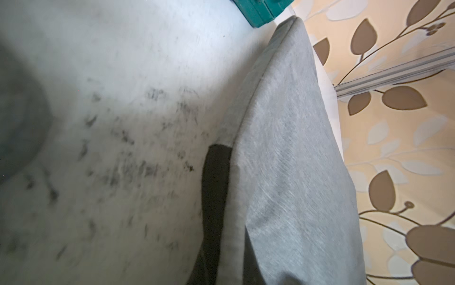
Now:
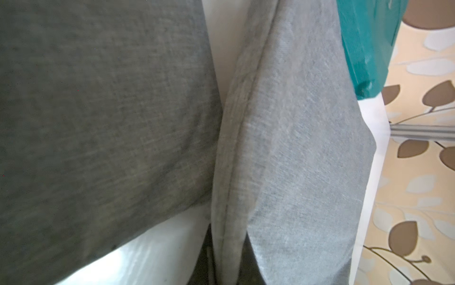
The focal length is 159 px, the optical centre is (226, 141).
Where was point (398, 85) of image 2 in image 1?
[326, 39]
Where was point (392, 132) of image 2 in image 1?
[337, 93]
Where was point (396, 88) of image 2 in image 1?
[326, 43]
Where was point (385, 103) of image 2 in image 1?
[323, 64]
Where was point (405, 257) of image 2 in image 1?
[391, 211]
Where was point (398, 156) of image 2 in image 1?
[350, 114]
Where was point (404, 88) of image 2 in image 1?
[332, 40]
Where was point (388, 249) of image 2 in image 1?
[373, 209]
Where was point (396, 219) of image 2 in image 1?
[369, 175]
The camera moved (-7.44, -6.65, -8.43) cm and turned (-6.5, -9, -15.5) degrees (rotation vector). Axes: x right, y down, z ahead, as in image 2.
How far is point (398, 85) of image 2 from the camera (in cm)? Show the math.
Match in image 1: (326, 39)
Lens distortion: small, but non-square pixels can throw off triangulation
Estimated depth ≈ 42.4 cm
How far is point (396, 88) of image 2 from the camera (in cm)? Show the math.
Match in image 1: (326, 43)
Lens distortion: small, but non-square pixels can throw off triangulation
Estimated depth ≈ 43.3 cm
